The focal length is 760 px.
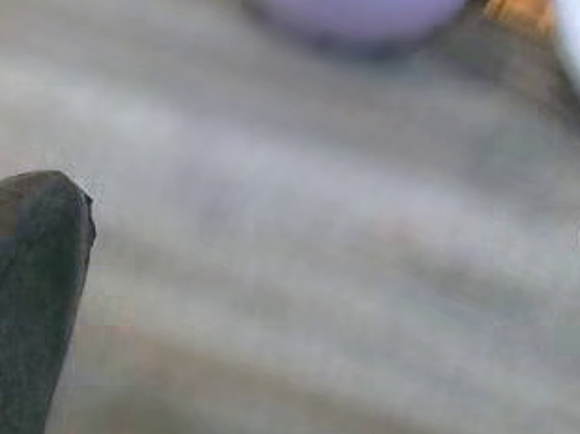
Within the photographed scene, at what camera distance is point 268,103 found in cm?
32.1

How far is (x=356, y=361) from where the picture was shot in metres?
0.210

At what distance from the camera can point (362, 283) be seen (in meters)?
0.238

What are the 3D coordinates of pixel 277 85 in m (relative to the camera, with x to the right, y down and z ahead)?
(-0.006, -0.059, 0.340)

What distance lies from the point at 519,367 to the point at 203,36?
0.216 metres

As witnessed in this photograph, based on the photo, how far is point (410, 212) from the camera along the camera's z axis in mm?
280

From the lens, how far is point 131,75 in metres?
0.310

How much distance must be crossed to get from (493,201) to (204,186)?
11.7cm

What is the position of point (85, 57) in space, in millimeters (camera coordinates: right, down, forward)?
(-86, -67, 313)

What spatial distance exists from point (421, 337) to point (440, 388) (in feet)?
0.060

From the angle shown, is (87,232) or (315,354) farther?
(315,354)

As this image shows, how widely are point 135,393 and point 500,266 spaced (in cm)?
14.0

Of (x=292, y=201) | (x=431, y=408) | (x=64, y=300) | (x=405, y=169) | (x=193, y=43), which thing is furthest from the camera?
(x=193, y=43)

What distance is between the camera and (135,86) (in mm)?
303

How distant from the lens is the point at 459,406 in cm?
20.8

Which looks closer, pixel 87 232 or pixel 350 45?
pixel 87 232

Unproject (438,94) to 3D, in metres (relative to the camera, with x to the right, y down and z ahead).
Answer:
(0.073, -0.061, 0.378)

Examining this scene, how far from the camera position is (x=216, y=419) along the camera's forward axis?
0.182 metres

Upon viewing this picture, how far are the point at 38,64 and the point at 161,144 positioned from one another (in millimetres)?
68

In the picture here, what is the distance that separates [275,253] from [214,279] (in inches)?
1.01

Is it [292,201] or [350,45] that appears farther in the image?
[350,45]

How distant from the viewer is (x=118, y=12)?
1.186ft

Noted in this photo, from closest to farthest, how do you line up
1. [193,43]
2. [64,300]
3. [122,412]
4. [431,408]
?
[64,300] → [122,412] → [431,408] → [193,43]
